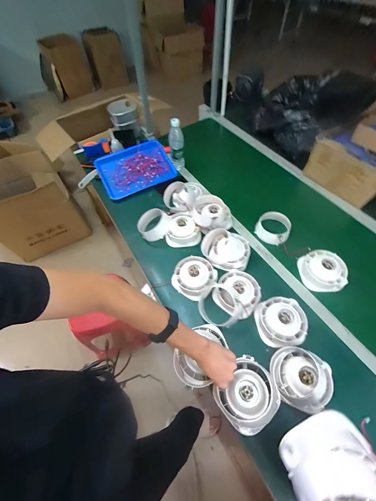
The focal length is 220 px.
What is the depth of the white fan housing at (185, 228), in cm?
86.0
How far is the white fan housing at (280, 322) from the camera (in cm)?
64.7
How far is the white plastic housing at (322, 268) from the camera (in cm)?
74.8
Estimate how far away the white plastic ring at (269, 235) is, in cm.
83.9
